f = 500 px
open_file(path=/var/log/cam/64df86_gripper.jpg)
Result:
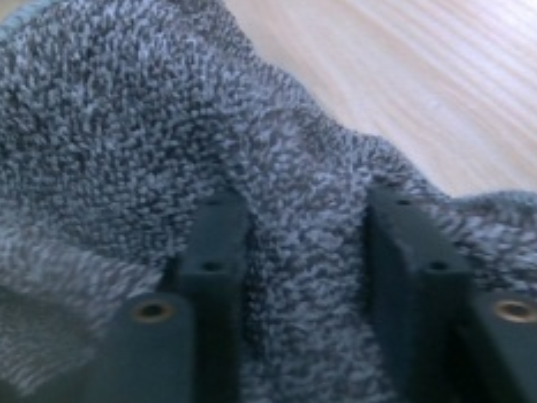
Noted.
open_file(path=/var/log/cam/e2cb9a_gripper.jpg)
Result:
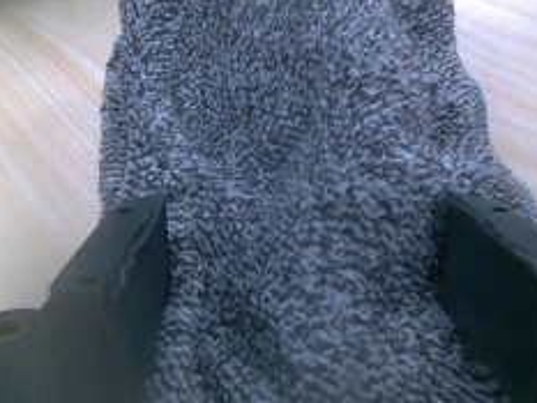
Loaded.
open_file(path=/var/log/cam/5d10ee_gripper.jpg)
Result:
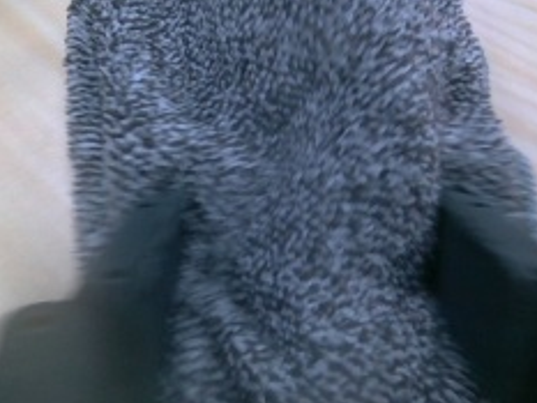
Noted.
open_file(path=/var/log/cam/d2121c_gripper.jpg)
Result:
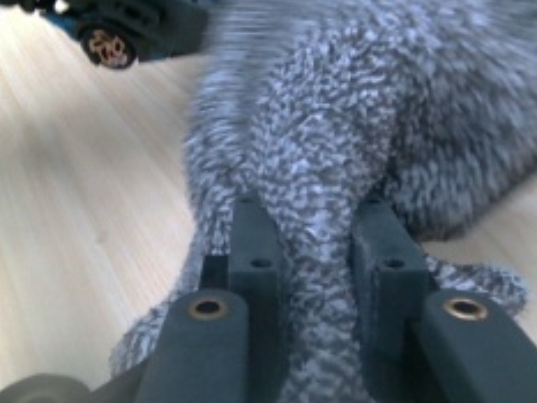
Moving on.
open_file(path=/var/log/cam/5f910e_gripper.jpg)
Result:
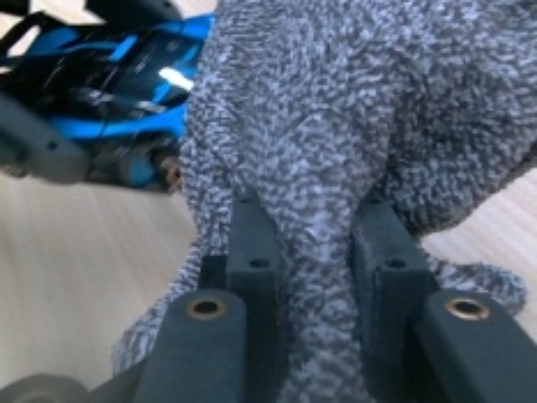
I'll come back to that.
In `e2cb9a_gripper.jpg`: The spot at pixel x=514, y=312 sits 0.075 meters from the camera.
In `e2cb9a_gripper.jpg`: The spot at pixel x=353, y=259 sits 0.090 meters from the camera.
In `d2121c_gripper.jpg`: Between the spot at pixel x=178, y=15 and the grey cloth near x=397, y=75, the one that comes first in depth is the grey cloth near x=397, y=75.
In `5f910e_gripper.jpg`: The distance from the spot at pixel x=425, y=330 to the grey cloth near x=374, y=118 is 0.037 meters.
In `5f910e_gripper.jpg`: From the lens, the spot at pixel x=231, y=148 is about 0.105 meters away.
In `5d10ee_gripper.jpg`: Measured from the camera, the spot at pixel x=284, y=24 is 0.106 meters away.
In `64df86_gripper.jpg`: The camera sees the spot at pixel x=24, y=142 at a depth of 0.112 meters.
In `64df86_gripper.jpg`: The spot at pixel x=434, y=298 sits 0.073 meters from the camera.
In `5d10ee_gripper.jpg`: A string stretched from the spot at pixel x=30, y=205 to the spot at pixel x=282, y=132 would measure 0.066 meters.
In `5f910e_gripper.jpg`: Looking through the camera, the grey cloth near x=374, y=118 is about 0.087 meters away.
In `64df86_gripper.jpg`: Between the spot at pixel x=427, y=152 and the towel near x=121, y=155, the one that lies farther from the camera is the spot at pixel x=427, y=152.
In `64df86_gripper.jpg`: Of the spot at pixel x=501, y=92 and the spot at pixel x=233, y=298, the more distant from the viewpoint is the spot at pixel x=501, y=92.
